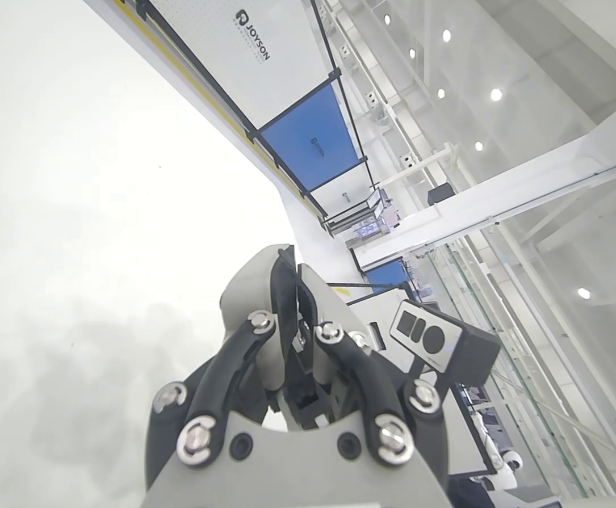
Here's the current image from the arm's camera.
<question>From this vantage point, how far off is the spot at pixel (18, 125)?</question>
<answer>0.19 m</answer>
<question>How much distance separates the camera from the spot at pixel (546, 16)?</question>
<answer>2.29 m</answer>
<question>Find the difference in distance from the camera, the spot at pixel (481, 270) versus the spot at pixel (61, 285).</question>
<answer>4.19 m</answer>
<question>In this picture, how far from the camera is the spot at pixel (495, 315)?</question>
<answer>4.25 m</answer>
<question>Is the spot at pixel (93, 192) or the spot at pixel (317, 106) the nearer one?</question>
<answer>The spot at pixel (93, 192)</answer>
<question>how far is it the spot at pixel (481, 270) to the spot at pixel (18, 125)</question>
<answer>5.16 m</answer>
